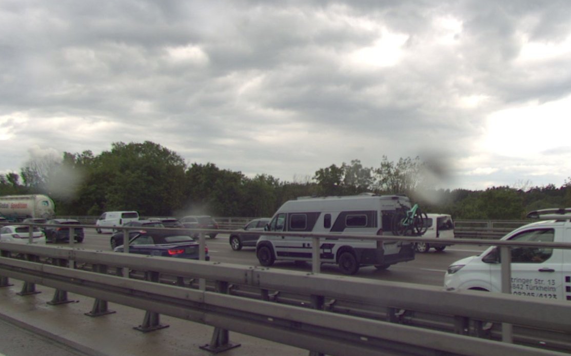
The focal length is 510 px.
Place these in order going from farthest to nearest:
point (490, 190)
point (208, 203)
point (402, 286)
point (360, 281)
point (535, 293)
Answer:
point (208, 203) > point (490, 190) > point (360, 281) > point (402, 286) > point (535, 293)

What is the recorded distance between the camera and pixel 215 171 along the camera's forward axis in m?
78.6

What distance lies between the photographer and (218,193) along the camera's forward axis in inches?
2962

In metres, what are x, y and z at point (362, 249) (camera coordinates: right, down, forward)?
(2.45, 2.20, 15.90)

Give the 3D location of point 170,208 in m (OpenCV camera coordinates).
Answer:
(-16.54, 4.34, 75.92)

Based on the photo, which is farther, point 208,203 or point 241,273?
point 208,203

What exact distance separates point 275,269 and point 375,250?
4.72 meters

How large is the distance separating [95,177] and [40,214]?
892 inches

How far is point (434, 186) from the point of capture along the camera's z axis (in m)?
65.7

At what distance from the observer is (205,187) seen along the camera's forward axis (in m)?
76.8

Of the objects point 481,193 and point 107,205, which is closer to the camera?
point 481,193

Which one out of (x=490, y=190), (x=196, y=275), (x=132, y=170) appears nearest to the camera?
(x=196, y=275)

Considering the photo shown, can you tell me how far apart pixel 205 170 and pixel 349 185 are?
71.4 ft

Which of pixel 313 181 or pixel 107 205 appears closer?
pixel 313 181

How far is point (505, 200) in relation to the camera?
64.2m

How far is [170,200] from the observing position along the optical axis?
248ft

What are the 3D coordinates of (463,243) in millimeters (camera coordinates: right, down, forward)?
(1714, 614, 4784)

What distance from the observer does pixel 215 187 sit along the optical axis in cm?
7860

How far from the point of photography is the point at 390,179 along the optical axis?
2766 inches

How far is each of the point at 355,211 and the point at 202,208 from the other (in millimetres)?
60595

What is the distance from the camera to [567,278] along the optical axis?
25.1 feet

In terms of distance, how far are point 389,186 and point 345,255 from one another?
168ft

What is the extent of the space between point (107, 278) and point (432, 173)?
61.5 m
